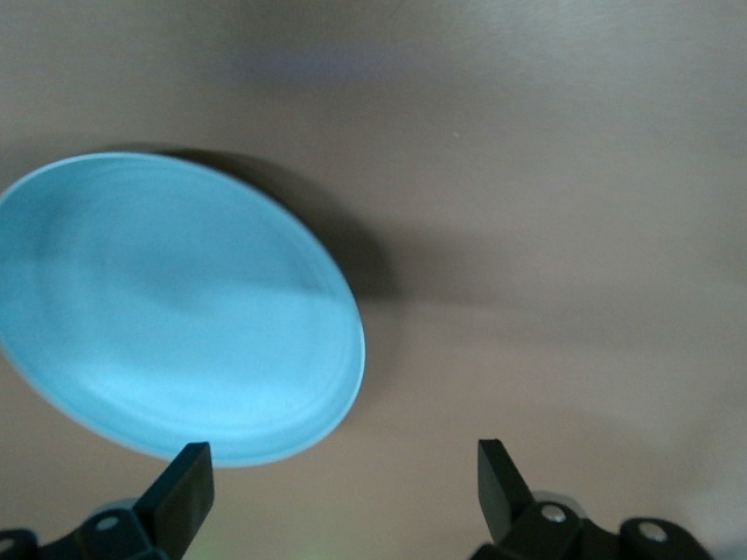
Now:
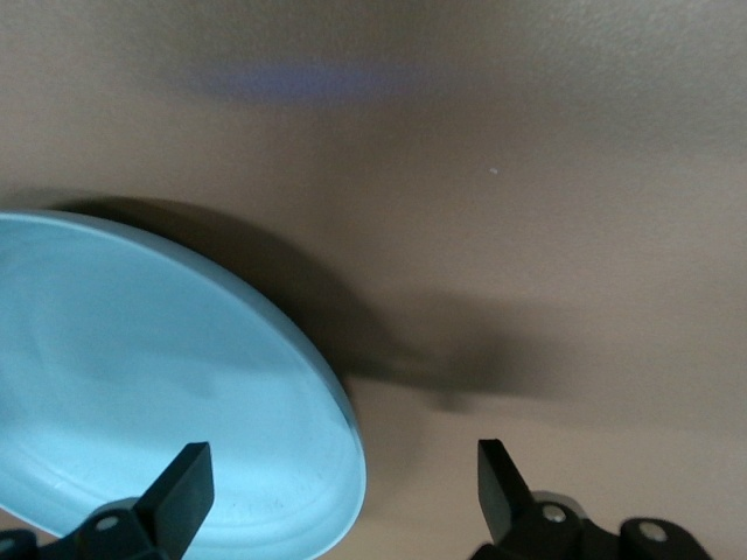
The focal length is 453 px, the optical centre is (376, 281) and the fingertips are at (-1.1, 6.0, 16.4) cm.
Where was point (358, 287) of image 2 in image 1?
[363, 220]
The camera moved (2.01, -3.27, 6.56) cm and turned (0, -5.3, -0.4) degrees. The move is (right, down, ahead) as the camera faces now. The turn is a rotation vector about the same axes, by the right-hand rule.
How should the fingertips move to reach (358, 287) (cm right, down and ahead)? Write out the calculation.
In image 1: (363, 220)
Lens distortion: small
With the camera's turn undone = (363, 220) rotated by (0, 5.3, 0.4) degrees = (405, 220)
Disparity in y = 220 - 287 = -67 px
Pixels from centre = 220 - 281 = -61 px
Depth = (focal length * move down - pixels from centre * move ahead) / disparity = (453 * (-3.27) - (-61) * 6.56) / (-67) = (-1481.31 - (-400.16)) / (-67) = -1081.15 / (-67) = 16.1 cm
Right of the camera = (x - centre x) * depth / focal length = (358 - 376) * 16.1 / 453 = -0.6 cm
Down from the camera = (y - centre y) * depth / focal length = (287 - 281) * 16.1 / 453 = 0.2 cm
From the fingertips = (right, down, depth) - fingertips = (-0.6, 0.2, 16.1) - (-1.1, 6.0, 16.4) = (0.5, -5.8, -0.3) cm
If I closed now, would that point be between the fingertips? no
